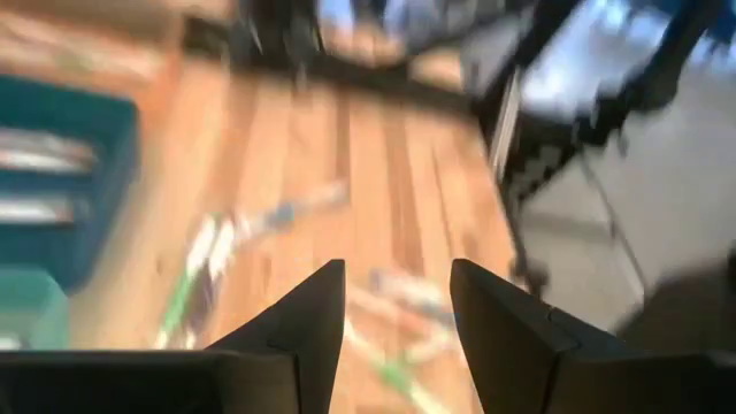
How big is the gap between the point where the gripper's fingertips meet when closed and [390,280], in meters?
0.31

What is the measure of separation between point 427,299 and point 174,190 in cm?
29.5

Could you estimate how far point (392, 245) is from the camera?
1.459 feet

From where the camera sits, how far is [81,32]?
1.518 feet

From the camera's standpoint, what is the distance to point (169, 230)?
1.205 feet

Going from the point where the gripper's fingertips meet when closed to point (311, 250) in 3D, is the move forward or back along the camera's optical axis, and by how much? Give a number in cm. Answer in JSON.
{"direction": "forward", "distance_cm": 29.7}

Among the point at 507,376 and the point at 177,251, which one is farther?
the point at 177,251

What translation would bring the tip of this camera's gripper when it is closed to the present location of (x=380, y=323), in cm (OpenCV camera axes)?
(0.0, 9.8, 27.5)

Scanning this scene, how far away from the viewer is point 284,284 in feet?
1.23

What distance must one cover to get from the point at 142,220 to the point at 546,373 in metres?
0.40

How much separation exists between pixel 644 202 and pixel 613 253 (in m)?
0.63

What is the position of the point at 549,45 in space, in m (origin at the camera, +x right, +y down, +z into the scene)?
(0.254, -0.235, 0.525)

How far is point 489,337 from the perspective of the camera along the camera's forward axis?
3.16 inches

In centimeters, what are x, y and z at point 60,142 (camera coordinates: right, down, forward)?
(-30.9, -6.8, 36.8)

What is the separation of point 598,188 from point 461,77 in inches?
75.11

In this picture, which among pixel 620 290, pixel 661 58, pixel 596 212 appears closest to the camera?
pixel 661 58

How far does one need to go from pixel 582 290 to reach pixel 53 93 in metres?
1.88

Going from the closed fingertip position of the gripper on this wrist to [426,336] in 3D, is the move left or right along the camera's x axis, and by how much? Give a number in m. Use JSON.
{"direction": "right", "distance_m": 0.048}

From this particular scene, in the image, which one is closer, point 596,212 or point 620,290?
point 620,290

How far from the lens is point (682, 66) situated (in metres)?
0.65

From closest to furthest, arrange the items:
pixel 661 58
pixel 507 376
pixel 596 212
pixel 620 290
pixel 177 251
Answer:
1. pixel 507 376
2. pixel 177 251
3. pixel 661 58
4. pixel 620 290
5. pixel 596 212

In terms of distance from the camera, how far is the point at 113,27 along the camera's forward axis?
483mm

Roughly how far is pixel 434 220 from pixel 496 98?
0.842 feet

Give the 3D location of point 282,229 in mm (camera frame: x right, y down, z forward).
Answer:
(-96, 21, 408)

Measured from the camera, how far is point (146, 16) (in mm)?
489

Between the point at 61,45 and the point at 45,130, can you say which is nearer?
the point at 45,130

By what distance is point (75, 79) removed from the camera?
416 millimetres
